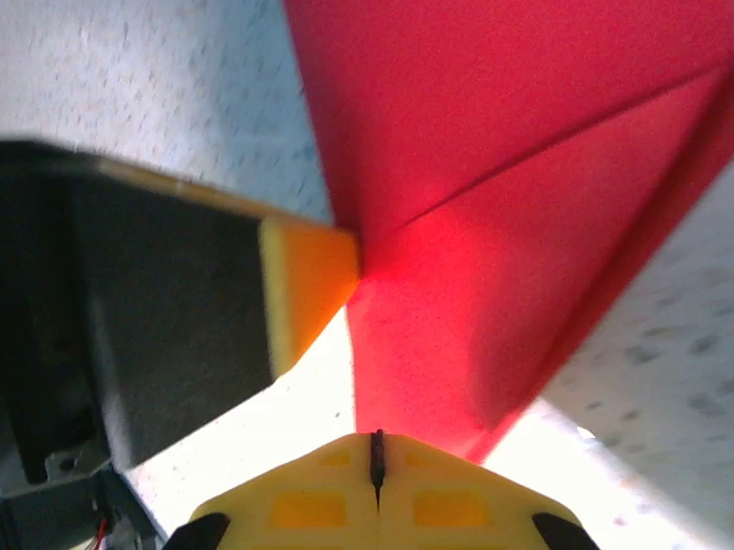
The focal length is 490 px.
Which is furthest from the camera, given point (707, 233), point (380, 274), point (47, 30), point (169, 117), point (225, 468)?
point (47, 30)

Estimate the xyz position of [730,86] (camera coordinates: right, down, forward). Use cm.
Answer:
(5.2, -2.7, 6.8)

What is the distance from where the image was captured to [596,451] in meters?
0.09

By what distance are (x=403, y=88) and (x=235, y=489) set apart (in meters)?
0.09

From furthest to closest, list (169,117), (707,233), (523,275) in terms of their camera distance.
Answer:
(169,117) → (523,275) → (707,233)

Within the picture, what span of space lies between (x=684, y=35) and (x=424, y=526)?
0.08 meters

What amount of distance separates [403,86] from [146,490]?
339 millimetres

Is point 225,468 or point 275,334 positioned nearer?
point 275,334

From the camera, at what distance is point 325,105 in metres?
0.13

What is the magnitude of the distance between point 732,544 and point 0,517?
43.0cm

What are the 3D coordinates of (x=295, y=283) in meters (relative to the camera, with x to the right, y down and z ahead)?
(-0.015, 0.002, 0.101)

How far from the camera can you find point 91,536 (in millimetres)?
372

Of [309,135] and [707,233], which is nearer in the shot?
[707,233]

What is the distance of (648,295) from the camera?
0.268 feet

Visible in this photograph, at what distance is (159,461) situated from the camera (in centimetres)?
29.9

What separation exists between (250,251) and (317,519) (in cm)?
4.9

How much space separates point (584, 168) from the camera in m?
0.09

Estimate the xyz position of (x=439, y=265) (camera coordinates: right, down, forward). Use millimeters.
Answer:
(17, -2, 113)

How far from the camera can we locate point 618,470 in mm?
91

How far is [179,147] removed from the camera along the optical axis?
19.7 centimetres

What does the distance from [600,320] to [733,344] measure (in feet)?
0.07

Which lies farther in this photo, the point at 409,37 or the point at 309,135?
the point at 309,135

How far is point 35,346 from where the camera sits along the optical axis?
0.09 meters
